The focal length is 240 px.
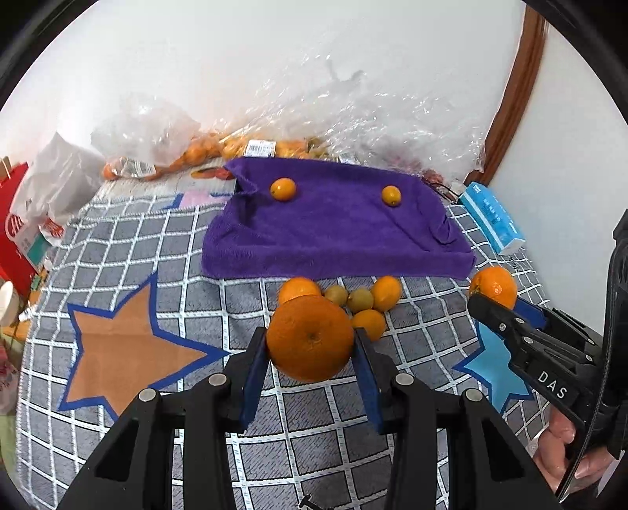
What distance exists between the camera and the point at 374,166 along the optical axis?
41.3cm

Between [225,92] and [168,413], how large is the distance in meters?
0.512

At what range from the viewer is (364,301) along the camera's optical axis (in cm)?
22.8

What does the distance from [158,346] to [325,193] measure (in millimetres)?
308

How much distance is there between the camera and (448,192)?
1.550 ft

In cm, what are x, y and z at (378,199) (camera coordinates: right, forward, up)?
(11.5, 37.7, 12.1)

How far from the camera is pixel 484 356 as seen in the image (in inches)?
8.78

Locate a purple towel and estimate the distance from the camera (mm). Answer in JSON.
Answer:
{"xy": [338, 232], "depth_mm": 309}

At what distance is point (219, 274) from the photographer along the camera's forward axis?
232 mm

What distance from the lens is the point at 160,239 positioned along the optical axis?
254 mm

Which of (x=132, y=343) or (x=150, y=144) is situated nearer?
(x=132, y=343)

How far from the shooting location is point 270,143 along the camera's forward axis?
37.4cm

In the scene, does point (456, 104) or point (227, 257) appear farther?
point (456, 104)

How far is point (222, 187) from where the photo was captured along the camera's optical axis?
338 millimetres

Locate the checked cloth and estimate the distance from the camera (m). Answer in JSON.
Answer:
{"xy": [130, 251], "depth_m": 0.237}

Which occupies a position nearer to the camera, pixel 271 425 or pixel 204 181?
pixel 271 425

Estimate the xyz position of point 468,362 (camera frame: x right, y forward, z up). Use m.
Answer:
(0.179, 0.217, -0.102)

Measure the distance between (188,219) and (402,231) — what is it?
301 mm

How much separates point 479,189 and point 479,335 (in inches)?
12.27
